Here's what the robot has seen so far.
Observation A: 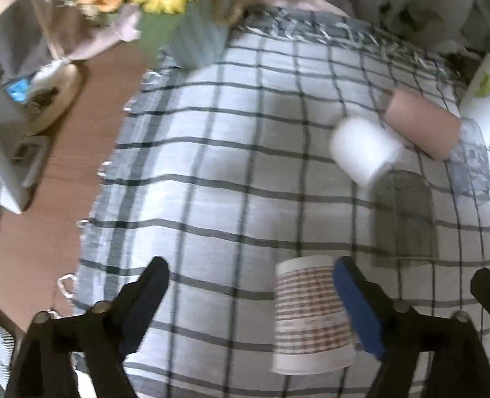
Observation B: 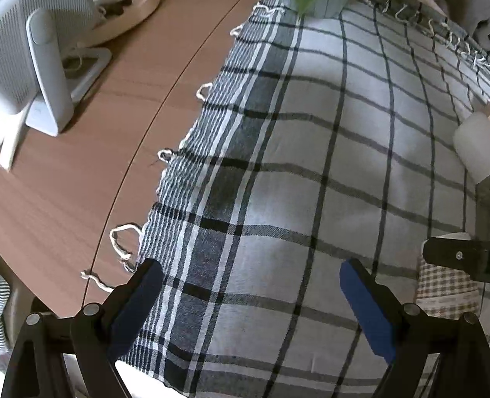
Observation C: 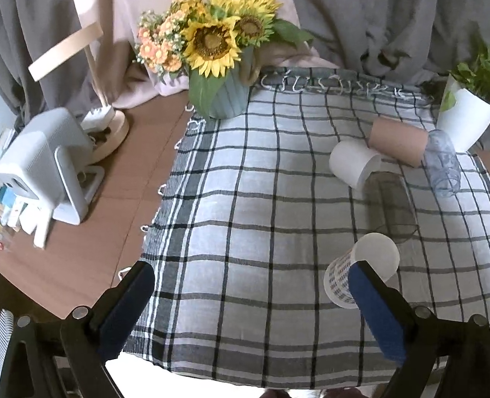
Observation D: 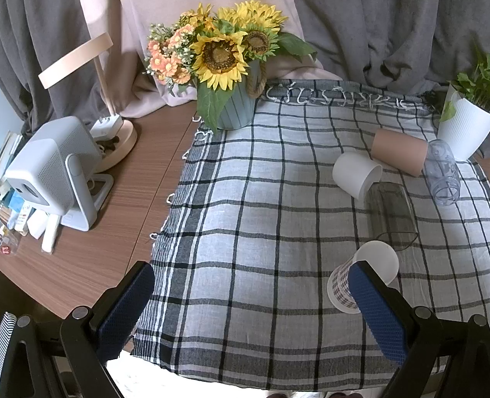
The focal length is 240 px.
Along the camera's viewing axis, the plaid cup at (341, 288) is 24 cm out.
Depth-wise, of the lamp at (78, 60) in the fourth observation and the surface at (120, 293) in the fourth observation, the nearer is the surface at (120, 293) in the fourth observation.
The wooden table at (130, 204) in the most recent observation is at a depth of 42 cm.
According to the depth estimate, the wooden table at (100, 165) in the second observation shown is 20 cm from the camera.
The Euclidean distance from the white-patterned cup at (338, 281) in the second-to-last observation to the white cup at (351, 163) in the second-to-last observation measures 17 cm.
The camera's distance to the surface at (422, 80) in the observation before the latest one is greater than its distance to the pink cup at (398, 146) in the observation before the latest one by 10 cm.
